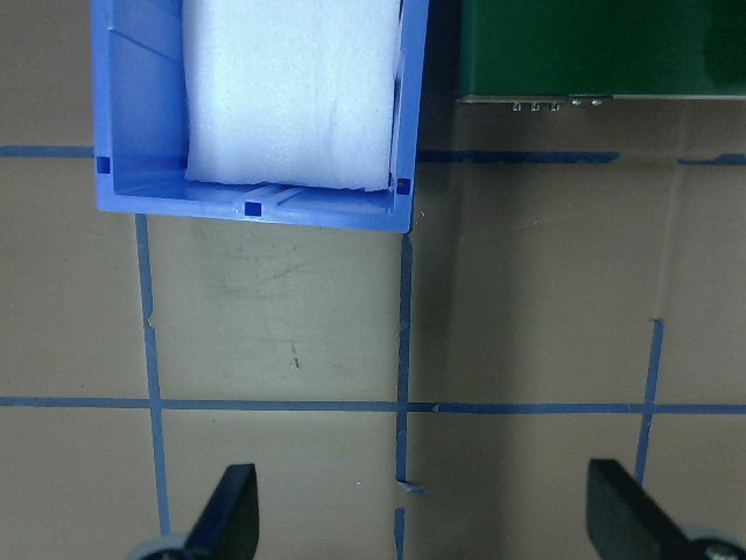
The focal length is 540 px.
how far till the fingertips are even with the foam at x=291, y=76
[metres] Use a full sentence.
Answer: The along-axis distance from the fingertips to the foam at x=291, y=76 works out to 0.288m.
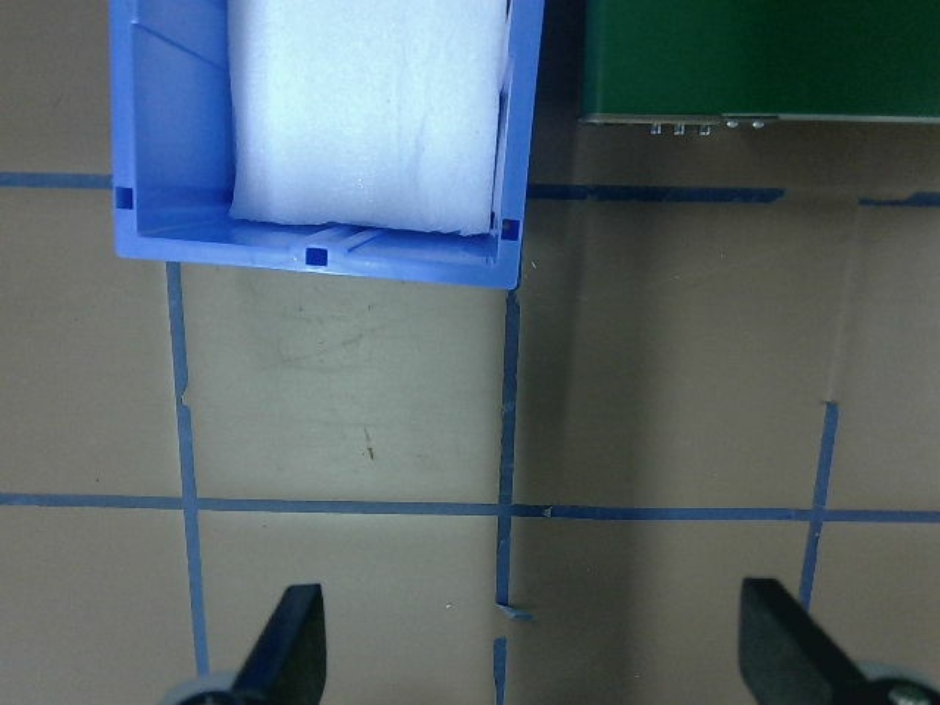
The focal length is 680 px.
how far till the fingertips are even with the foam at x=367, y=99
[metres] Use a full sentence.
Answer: The along-axis distance from the fingertips to the foam at x=367, y=99 works out to 0.282m.
